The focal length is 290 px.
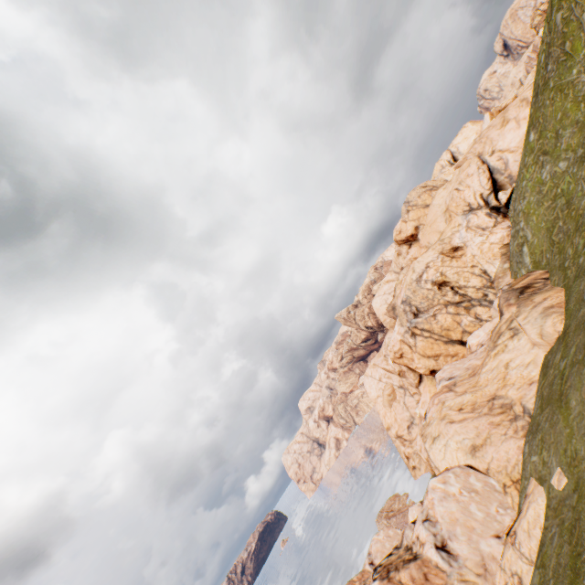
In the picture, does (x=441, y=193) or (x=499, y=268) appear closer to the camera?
(x=499, y=268)

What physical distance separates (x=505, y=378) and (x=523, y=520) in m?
11.3

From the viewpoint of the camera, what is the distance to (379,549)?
39031 millimetres

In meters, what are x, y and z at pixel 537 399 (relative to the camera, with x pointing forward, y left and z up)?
(19.45, -16.26, -7.14)

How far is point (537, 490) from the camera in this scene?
15.3 metres

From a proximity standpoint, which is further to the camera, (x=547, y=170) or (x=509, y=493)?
(x=547, y=170)

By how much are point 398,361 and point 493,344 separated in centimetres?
2800

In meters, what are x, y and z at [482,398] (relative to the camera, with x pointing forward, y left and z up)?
(24.25, -15.72, -8.75)

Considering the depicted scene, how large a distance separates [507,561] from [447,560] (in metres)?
3.07

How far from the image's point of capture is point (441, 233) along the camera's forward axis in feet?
176

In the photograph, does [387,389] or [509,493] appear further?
[387,389]

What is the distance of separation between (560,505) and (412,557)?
8.97 meters

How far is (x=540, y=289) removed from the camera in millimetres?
25547

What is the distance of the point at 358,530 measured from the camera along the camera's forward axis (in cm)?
7312

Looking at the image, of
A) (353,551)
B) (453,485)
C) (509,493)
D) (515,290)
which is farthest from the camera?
(353,551)

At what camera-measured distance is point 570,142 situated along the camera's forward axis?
2595 cm

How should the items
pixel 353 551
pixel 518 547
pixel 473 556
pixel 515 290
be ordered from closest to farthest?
1. pixel 518 547
2. pixel 473 556
3. pixel 515 290
4. pixel 353 551

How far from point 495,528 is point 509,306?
60.7 ft

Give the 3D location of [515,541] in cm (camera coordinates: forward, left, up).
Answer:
(1453, -1110, -1237)

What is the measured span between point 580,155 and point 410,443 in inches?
2431

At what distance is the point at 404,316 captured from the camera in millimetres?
50031

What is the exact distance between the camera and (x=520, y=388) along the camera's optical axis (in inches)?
857

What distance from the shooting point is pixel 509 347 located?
25484 mm
